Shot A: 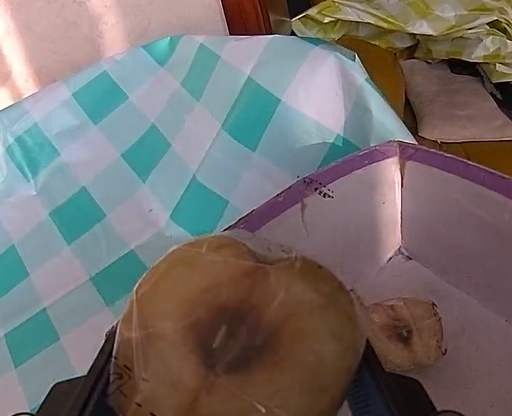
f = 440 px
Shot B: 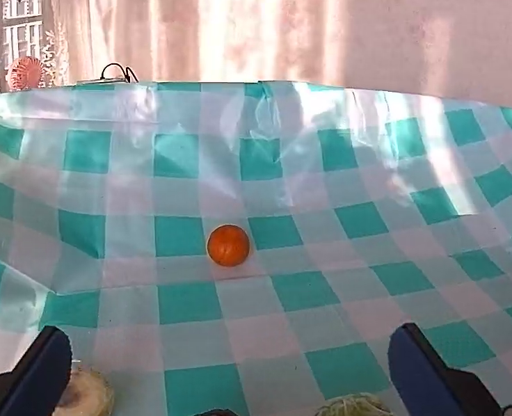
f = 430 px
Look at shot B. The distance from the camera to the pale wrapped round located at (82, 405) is 9.2 inches.
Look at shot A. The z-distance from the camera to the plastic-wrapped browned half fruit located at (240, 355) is 3.7 inches.
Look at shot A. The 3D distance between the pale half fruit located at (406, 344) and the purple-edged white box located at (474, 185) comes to 4.5 inches.
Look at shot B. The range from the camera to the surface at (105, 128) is 19.9 inches.
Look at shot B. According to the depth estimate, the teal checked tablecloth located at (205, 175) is 21.0 inches from the camera.
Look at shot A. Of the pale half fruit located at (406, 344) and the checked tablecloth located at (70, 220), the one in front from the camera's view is the pale half fruit.
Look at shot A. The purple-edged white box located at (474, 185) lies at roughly 10.5 inches from the camera.
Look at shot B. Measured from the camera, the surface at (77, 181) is 18.7 inches away.
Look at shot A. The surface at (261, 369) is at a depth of 3.7 inches.
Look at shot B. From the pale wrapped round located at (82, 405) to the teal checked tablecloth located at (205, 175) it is 13.6 inches.
